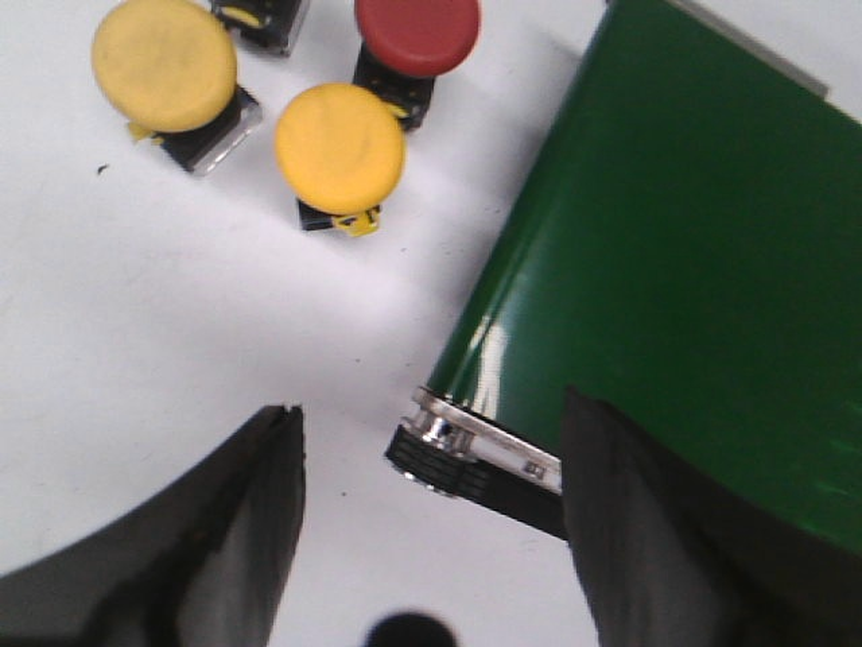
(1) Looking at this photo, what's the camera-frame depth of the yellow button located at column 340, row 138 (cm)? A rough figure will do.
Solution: approx. 19 centimeters
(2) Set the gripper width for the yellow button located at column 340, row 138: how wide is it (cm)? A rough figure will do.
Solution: approx. 4 centimeters
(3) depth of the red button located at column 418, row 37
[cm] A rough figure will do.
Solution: approx. 20 centimeters
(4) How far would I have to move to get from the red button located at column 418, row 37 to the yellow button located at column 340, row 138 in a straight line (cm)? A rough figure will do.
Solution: approx. 4 centimeters
